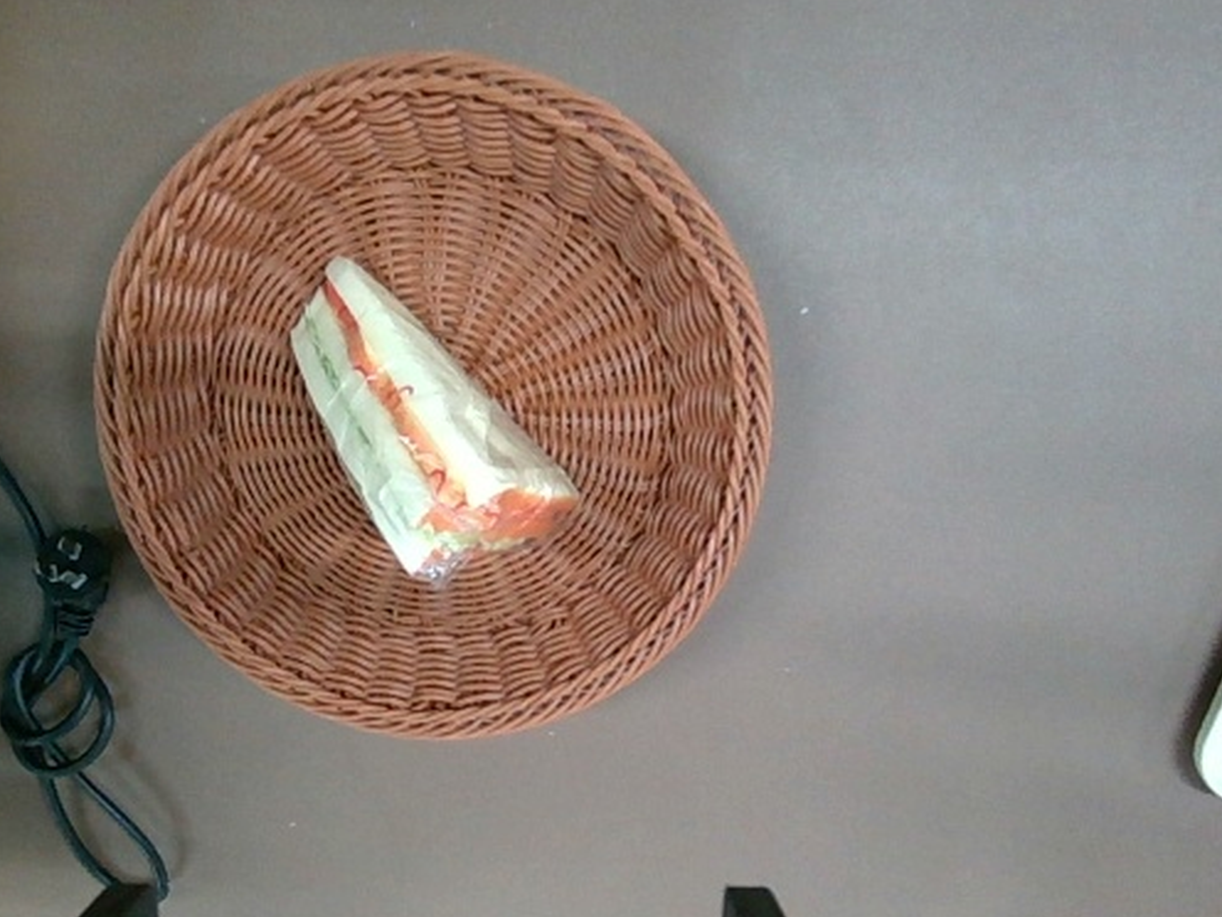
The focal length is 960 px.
Would you say the round reddish-brown wicker basket is wider than 600 mm? Format: JSON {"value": false}
Find the depth of the sandwich. (Unit: millimetres) Format: JSON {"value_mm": 360}
Looking at this photo, what's the depth of the round reddish-brown wicker basket? (Unit: millimetres) Format: JSON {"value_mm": 420}
